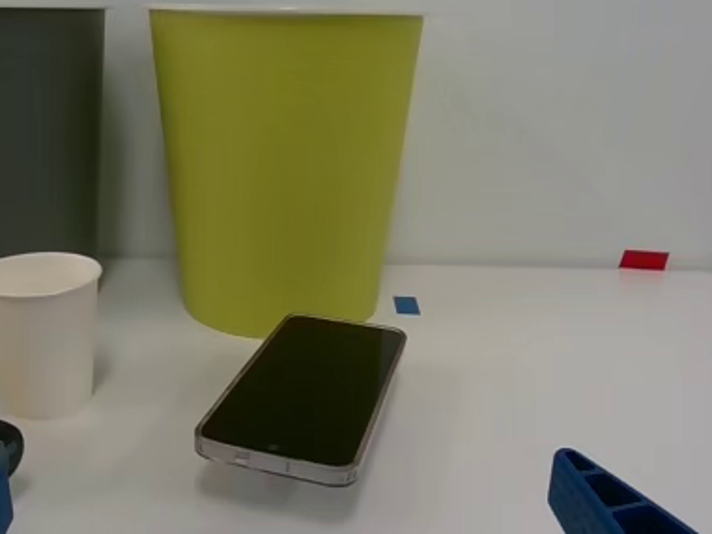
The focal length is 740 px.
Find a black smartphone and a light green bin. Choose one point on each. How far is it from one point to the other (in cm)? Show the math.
Black smartphone: pixel (307, 400), depth ≈ 38.0 cm
Light green bin: pixel (283, 163), depth ≈ 48.4 cm
Gap in the image plane ≈ 13.8 cm
Depth gap = 48.4 − 38.0 = 10.4 cm
Straight-line distance = √(gap in the image plane² + depth gap²) = √(13.8² + 10.4²) = 17.3 cm
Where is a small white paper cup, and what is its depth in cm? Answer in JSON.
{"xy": [40, 325], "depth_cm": 39.9}
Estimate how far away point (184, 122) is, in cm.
49.8
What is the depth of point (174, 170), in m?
0.531
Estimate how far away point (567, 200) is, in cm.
67.8
